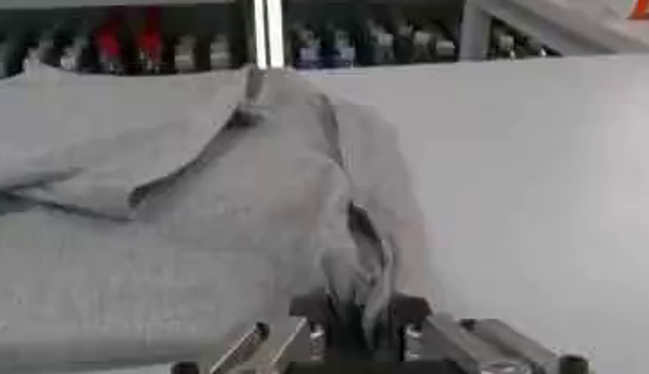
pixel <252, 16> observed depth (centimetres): 111
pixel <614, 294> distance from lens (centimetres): 21
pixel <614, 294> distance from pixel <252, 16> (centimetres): 100
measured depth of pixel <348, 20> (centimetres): 121
